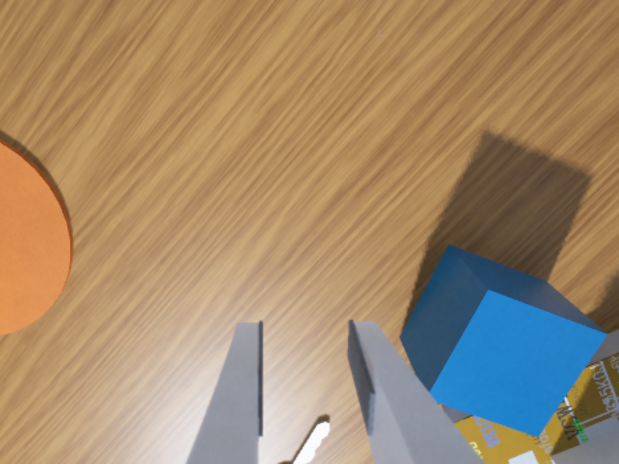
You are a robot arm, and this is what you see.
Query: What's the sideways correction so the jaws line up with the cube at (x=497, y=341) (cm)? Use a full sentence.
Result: Taken left-right from the claw, the cube at (x=497, y=341) is located 7.7cm to the right.
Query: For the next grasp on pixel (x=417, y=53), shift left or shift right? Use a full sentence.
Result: From the hand's current position, pixel (x=417, y=53) is to the right.
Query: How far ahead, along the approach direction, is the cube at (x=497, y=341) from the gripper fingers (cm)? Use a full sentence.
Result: For the fingertips to be even with the cube at (x=497, y=341), the arm must advance 5.9cm.
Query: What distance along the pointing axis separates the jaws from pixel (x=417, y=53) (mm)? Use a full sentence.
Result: The fingertips would come level with pixel (x=417, y=53) after a forward move of 110mm.
